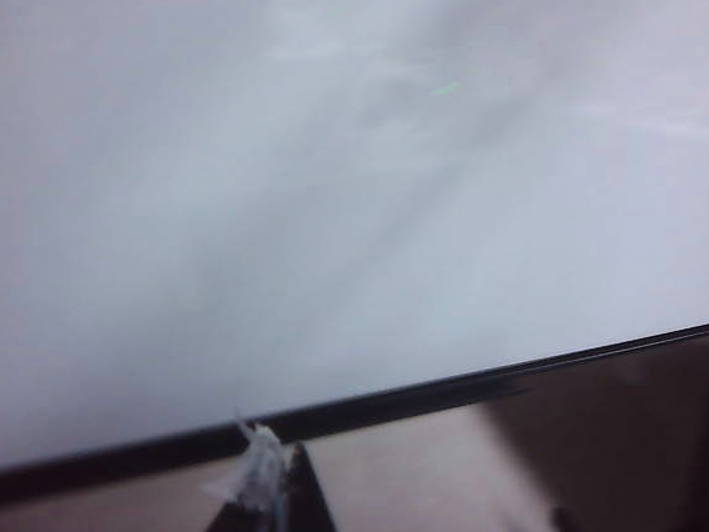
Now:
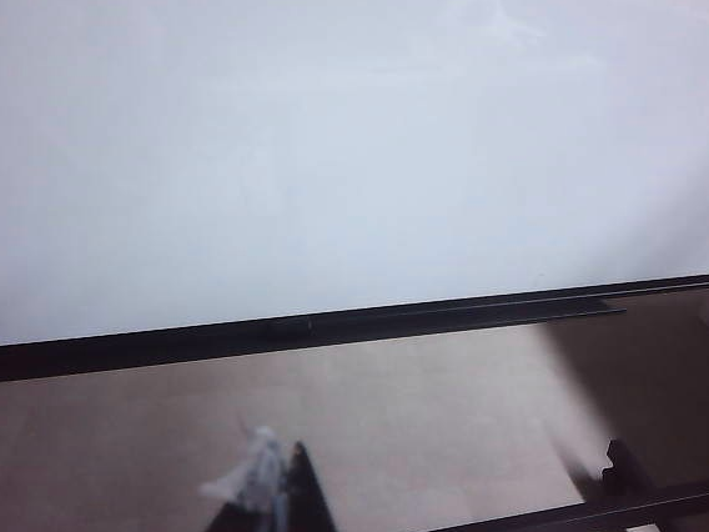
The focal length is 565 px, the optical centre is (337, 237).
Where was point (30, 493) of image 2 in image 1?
out of view
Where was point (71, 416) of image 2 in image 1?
out of view
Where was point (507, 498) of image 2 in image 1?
out of view
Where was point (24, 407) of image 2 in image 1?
out of view
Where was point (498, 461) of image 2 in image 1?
out of view
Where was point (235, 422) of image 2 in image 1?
out of view
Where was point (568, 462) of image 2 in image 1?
out of view
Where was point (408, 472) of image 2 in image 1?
out of view
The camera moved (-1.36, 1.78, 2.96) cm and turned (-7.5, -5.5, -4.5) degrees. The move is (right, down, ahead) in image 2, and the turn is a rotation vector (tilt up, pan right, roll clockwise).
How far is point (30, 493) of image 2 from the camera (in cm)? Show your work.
Same point in image 1: out of view, so can't triangulate
Depth by eye ≈ 42.4 cm
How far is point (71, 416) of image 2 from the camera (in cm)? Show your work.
Same point in image 1: out of view, so can't triangulate
Depth by eye ≈ 47.3 cm
